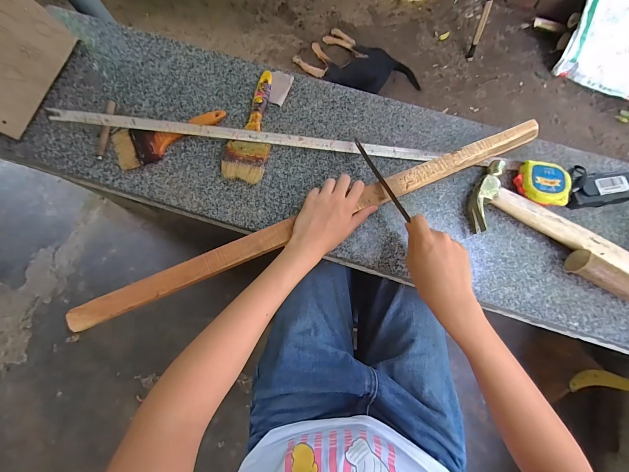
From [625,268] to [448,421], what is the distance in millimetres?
342

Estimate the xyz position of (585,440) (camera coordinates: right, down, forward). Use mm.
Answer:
(928, 700, 945)

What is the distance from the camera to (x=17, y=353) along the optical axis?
0.984 metres

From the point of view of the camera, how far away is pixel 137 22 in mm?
1773

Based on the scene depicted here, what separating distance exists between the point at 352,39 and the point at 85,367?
204.4 centimetres

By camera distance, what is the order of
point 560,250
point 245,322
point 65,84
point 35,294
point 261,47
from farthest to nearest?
point 261,47, point 35,294, point 65,84, point 560,250, point 245,322

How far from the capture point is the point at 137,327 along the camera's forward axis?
0.985 meters

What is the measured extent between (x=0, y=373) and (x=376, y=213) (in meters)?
1.381

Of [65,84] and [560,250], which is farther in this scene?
[65,84]

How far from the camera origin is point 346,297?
20.97 inches

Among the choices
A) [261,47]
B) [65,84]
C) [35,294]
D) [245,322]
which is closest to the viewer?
[245,322]

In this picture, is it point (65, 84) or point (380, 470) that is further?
point (65, 84)

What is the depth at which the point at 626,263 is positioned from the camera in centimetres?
40.1

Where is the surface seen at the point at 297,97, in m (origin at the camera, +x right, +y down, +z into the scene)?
(-0.030, -0.247, 0.492)

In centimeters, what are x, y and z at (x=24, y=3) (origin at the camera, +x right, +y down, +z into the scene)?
(-46.8, -37.4, 44.6)

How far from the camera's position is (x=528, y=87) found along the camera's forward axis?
5.362 ft

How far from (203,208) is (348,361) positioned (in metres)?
0.340

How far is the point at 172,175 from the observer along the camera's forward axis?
461 mm

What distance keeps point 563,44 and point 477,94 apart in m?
0.566

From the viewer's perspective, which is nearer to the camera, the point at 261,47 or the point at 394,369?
the point at 394,369

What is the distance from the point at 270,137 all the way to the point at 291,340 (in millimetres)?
336

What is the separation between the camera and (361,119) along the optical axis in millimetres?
484

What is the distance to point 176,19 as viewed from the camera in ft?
5.797
